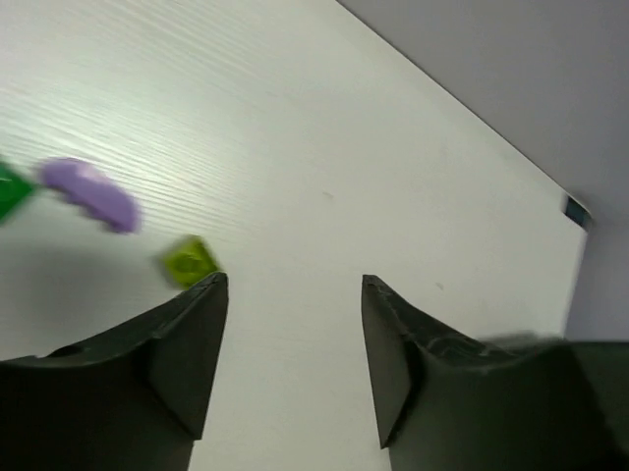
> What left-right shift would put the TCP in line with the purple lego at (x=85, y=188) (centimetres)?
12.5 centimetres left
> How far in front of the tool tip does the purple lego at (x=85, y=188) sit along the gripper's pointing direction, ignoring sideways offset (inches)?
3.3 inches
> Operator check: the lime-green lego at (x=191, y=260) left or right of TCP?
Left
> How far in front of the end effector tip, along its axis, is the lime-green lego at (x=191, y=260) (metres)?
0.082 metres
